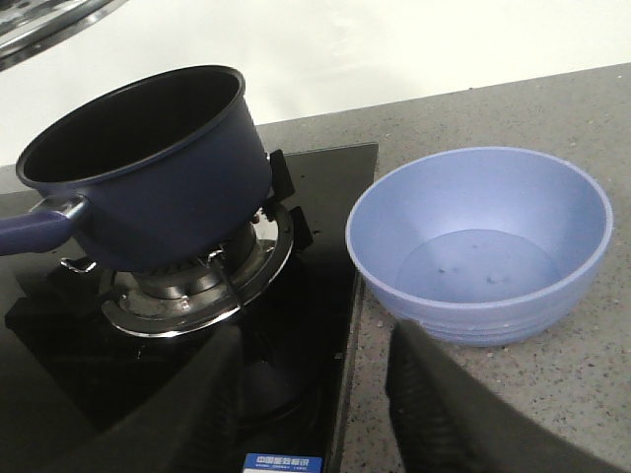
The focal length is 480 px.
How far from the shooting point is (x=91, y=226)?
0.314 m

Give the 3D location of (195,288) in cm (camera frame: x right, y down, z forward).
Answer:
(-9.9, 5.0, 38.6)

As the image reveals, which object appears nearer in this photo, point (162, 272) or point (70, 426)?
point (70, 426)

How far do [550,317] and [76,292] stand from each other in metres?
0.387

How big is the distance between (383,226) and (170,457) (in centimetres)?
29.0

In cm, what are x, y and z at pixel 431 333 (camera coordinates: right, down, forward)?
(6.2, 6.0, 26.9)

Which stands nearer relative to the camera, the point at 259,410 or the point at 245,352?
the point at 259,410

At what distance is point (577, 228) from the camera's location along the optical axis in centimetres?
29.5

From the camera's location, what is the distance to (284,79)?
0.604m

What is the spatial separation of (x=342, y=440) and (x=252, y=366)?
0.083 m

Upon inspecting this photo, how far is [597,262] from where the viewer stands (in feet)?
0.786

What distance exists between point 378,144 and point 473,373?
29.9cm

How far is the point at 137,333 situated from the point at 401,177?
0.234 meters

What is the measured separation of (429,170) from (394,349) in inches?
10.40

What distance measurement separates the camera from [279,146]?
22.95 inches

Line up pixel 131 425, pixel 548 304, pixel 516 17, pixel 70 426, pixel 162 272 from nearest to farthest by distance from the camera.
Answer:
pixel 131 425 < pixel 548 304 < pixel 70 426 < pixel 162 272 < pixel 516 17

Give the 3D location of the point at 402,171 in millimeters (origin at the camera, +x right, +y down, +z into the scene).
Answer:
(60, -39, 349)

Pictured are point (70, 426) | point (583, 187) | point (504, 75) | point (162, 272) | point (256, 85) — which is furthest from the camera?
point (256, 85)

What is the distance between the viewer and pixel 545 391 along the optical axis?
0.267 m

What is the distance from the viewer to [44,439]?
324mm

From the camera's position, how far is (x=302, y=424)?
0.284 metres

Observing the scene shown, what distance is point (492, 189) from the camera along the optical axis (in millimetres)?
352

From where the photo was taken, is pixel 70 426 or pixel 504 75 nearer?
pixel 70 426
